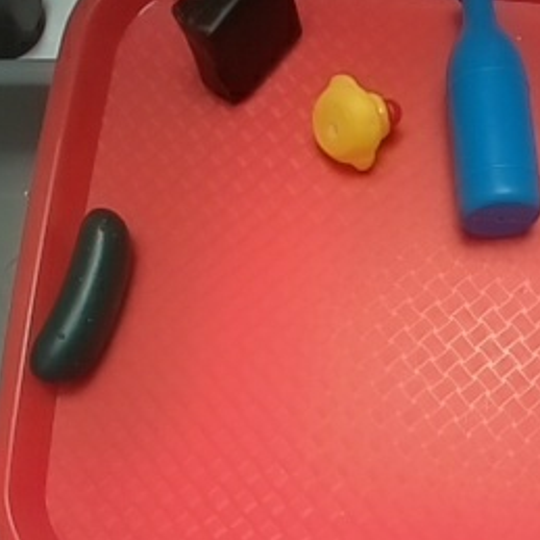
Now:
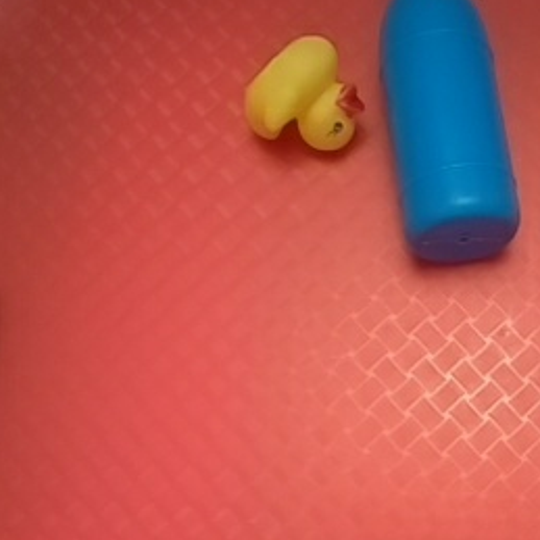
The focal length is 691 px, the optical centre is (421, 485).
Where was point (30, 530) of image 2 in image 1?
[162, 420]
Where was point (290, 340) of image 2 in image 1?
[365, 289]
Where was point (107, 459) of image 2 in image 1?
[223, 370]
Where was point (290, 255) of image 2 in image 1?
[367, 226]
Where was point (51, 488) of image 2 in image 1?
[179, 390]
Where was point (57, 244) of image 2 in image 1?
[191, 209]
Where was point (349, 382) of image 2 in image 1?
[407, 321]
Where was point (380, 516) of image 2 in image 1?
[425, 420]
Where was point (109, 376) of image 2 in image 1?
[228, 308]
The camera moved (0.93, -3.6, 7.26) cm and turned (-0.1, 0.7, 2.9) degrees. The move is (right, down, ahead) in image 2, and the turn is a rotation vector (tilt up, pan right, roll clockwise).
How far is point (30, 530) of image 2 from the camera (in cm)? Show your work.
In image 1: (162, 420)
Lens distortion: too large to triangulate
Estimated depth ~ 20.8 cm
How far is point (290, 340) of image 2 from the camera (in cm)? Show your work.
In image 1: (365, 289)
Lens distortion: small
With the camera's turn undone = (365, 289) rotated by (0.1, -0.7, -2.9) degrees = (347, 291)
Parallax in x = 347 - 290 = 57 px
Pixels from centre = 347 - 421 = -74 px
Depth = (focal length * move right - pixels from centre * move ahead) / parallax = (691 * 0.93 - (-74) * 7.26) / 57 = (642.63 - (-537.24)) / 57 = 1179.87 / 57 = 20.7 cm
